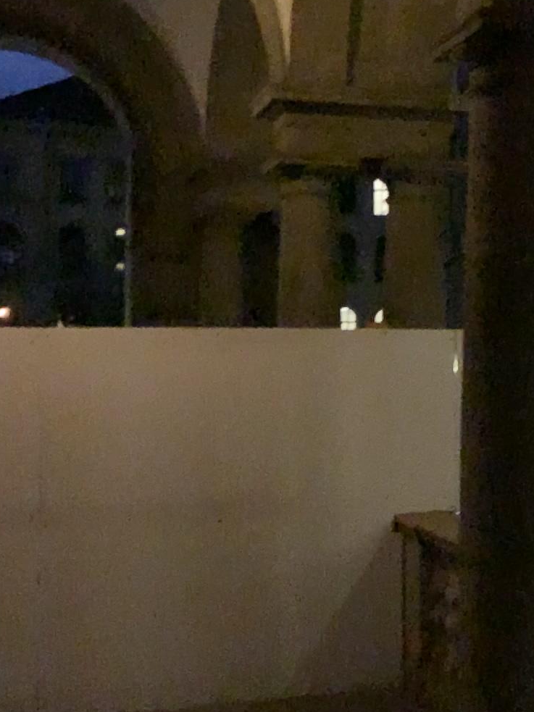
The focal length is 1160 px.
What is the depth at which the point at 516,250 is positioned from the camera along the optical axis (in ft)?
12.9

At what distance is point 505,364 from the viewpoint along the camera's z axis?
3.94 metres

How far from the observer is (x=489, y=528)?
3.95m

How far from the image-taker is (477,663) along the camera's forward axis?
3.99 metres

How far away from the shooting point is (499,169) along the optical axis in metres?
3.96

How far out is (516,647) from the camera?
3914mm
